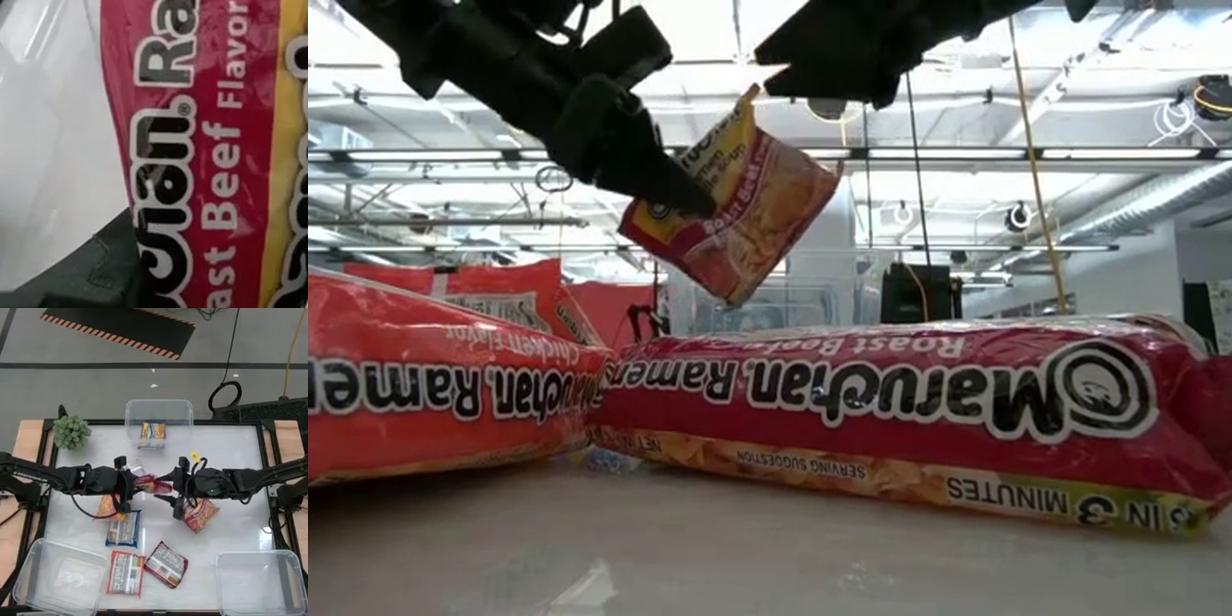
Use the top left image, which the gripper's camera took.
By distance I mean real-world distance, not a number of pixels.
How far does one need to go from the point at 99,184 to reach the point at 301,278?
0.246 metres

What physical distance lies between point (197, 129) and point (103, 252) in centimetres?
2.5

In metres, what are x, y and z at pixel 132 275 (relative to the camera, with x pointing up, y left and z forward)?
(-0.018, 0.003, 0.065)

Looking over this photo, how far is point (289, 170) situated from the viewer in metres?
0.069

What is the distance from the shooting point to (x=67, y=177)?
33.0 centimetres

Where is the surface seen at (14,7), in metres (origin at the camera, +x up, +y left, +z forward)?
(0.166, 0.156, 0.504)

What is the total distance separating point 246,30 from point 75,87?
33.5 centimetres

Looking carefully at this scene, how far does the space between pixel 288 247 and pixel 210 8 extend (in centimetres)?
4.2

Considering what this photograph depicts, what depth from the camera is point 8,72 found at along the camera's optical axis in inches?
12.44

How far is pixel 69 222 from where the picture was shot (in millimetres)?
306

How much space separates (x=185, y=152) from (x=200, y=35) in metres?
0.018

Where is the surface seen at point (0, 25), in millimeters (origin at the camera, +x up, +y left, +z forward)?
(142, 167, 493)

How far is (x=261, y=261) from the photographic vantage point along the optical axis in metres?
0.073

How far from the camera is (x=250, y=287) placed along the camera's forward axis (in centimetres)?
7.5

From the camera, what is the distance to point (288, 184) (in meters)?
0.069

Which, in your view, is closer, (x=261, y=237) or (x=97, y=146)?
(x=261, y=237)

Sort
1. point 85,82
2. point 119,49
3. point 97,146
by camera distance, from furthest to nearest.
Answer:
point 85,82 > point 97,146 > point 119,49

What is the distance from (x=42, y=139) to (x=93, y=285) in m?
0.312

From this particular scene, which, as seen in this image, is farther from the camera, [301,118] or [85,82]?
[85,82]

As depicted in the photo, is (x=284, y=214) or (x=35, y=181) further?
(x=35, y=181)

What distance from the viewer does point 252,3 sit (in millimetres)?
62

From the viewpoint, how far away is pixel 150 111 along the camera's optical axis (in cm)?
6.7

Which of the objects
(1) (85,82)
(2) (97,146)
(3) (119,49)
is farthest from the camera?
(1) (85,82)
